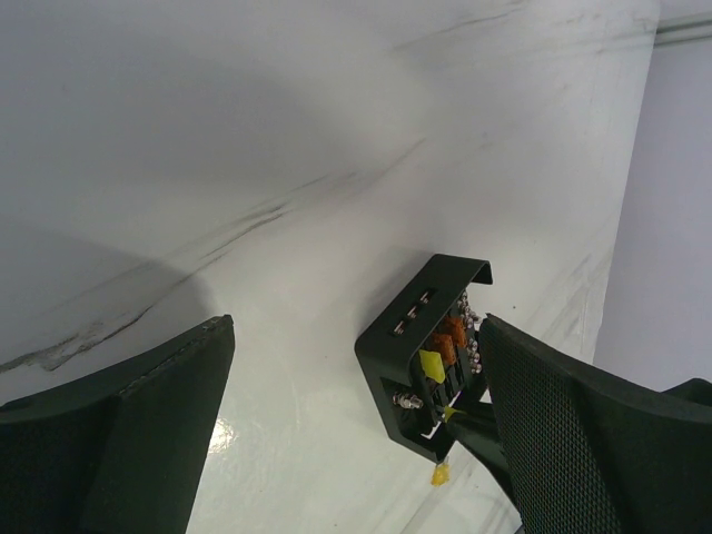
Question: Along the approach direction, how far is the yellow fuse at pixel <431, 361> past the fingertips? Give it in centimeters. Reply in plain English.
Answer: Depth-wise, along the approach, the yellow fuse at pixel <431, 361> lies in front of the fingers by 2cm.

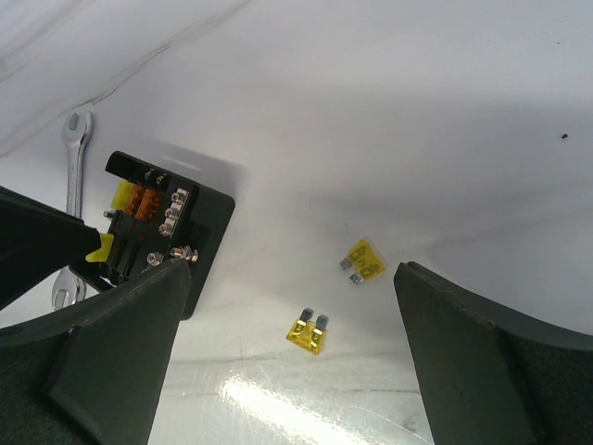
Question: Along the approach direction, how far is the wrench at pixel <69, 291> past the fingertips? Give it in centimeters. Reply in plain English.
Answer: Depth-wise, along the approach, the wrench at pixel <69, 291> lies in front of the fingers by 6cm.

